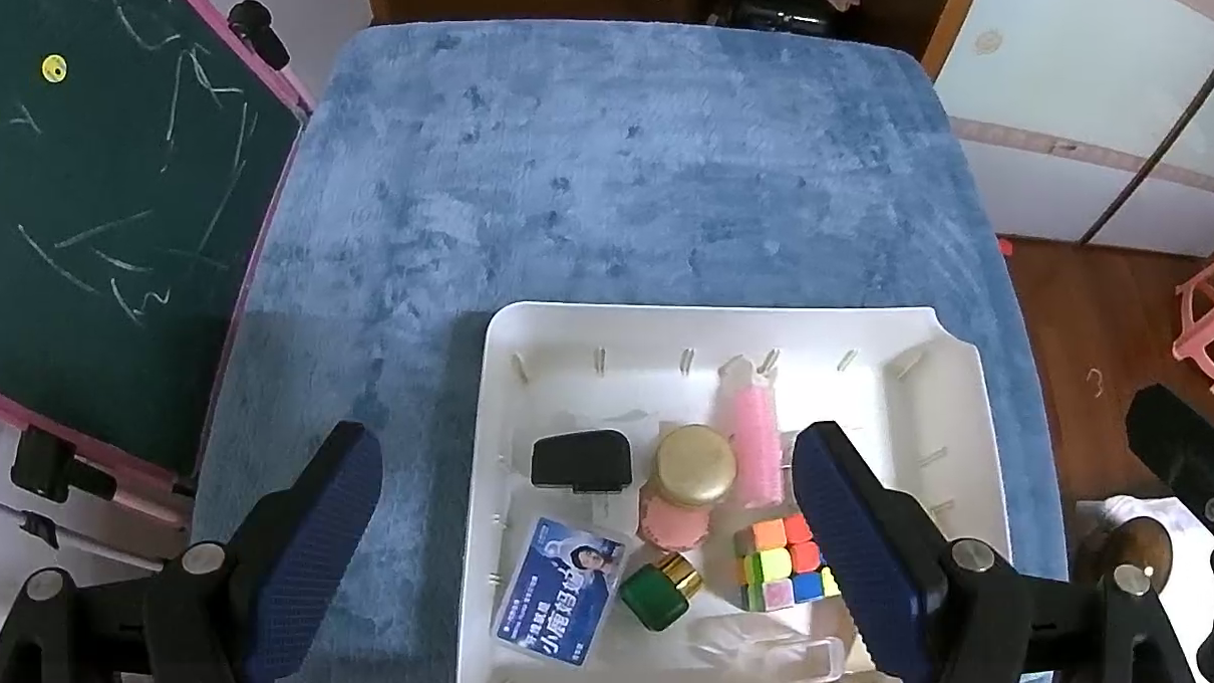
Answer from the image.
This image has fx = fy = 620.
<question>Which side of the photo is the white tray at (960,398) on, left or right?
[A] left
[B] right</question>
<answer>B</answer>
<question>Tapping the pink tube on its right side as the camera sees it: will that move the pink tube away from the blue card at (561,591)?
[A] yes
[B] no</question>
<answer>B</answer>
